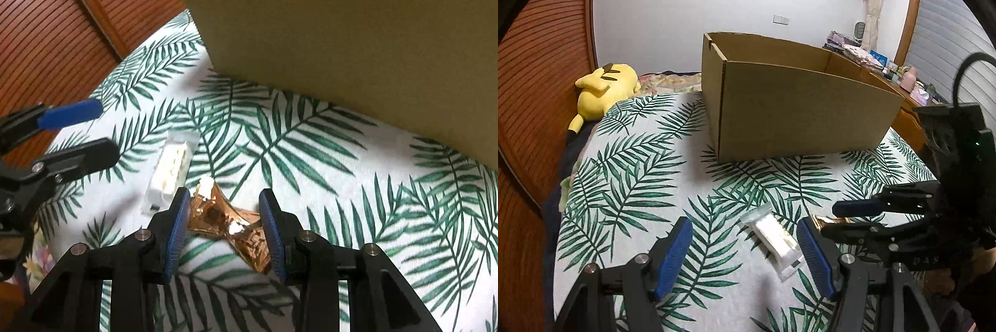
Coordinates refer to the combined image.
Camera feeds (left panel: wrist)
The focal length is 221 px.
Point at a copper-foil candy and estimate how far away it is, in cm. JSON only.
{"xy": [225, 217], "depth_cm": 12.4}
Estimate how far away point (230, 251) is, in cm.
12.3
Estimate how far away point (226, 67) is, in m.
0.20
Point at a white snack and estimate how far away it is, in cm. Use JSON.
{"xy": [172, 171], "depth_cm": 15.3}
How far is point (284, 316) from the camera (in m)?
0.09
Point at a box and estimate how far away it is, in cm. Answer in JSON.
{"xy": [355, 35], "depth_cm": 9.9}
